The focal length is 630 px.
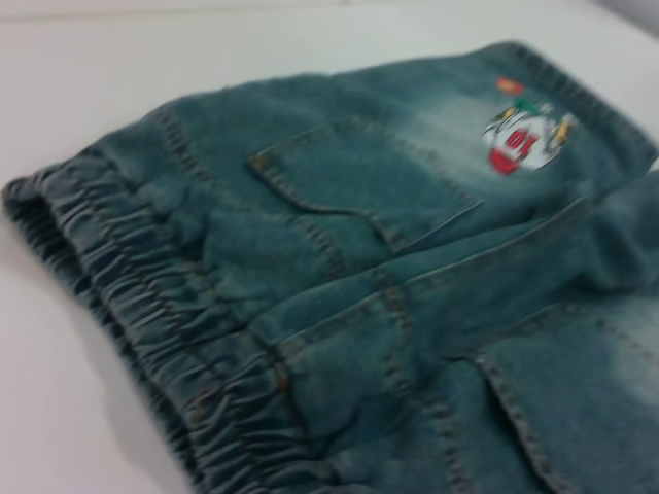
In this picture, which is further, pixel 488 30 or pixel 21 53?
pixel 488 30

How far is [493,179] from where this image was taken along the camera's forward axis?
1.486 ft

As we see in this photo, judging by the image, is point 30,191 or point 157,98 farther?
point 157,98

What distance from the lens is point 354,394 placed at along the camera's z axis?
269 mm

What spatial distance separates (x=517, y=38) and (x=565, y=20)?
0.475 feet

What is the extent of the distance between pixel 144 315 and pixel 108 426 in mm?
47

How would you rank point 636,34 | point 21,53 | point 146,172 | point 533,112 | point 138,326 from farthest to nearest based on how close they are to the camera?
point 636,34 > point 533,112 > point 21,53 > point 146,172 > point 138,326

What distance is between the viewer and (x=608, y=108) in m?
0.57

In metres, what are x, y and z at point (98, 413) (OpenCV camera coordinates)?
(-0.086, 0.063, 0.244)

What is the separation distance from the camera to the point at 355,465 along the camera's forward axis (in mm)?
248

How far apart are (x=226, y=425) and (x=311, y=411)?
0.04 meters

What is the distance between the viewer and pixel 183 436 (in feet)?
0.81

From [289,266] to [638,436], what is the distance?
0.629 feet

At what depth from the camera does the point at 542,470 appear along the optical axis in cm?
28.0

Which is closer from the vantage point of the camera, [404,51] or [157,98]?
[157,98]

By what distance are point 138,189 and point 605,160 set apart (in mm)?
394

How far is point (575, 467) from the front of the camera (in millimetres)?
287

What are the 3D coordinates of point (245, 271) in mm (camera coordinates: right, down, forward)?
(-36, 10, 295)

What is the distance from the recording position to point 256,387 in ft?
0.83

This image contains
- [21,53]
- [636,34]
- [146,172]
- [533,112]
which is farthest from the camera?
[636,34]

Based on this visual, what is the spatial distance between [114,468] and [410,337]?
143 millimetres

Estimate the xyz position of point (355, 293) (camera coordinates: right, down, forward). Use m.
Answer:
(0.016, 0.021, 0.301)

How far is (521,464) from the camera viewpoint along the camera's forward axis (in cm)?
28.0
